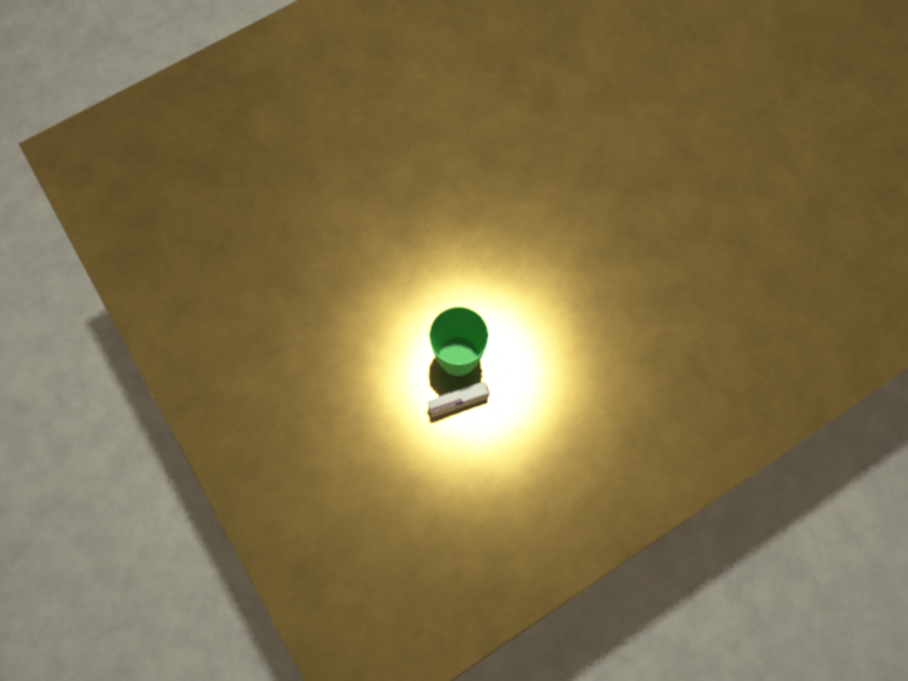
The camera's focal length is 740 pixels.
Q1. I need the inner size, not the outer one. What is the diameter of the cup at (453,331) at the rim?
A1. 0.070 m

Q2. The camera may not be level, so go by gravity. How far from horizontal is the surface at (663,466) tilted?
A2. 0 deg

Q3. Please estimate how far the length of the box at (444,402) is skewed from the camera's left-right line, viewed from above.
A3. 19 deg

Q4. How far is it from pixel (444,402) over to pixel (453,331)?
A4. 0.097 m

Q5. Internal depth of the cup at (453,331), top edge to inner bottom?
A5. 0.101 m

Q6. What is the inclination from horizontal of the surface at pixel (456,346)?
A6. 1 deg

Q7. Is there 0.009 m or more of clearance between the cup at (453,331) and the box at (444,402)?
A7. yes

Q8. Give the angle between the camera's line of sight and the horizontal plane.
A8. 75 deg

